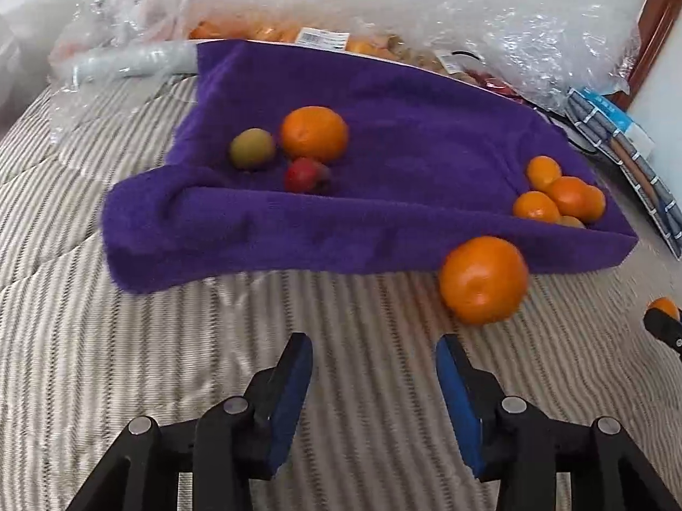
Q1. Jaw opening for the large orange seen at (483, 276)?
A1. Probably around 4.3cm.

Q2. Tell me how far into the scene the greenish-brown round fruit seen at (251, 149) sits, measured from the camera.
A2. It's about 16.6cm away.

